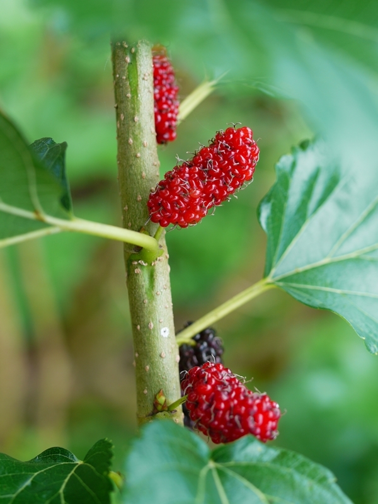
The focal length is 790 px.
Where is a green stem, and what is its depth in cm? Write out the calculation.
Position in the image: (134, 217)
Endpoints: (121, 41), (150, 419)
Span in pixels = sqrt((150 - 121)**2 + (419 - 41)**2) = 379 px
Actual span ~ 7.7 cm
Depth = focal length * actual span / span in pixels = 790 * 7.7 / 379 = 16.1 cm
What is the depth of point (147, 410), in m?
0.161
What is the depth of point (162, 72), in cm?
18.3
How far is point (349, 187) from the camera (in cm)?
20.2
